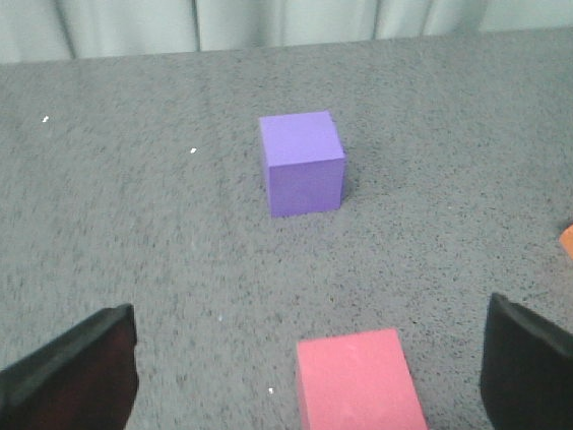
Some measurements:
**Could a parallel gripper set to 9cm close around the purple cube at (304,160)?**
Yes

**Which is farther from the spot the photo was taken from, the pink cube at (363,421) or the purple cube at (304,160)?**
purple cube

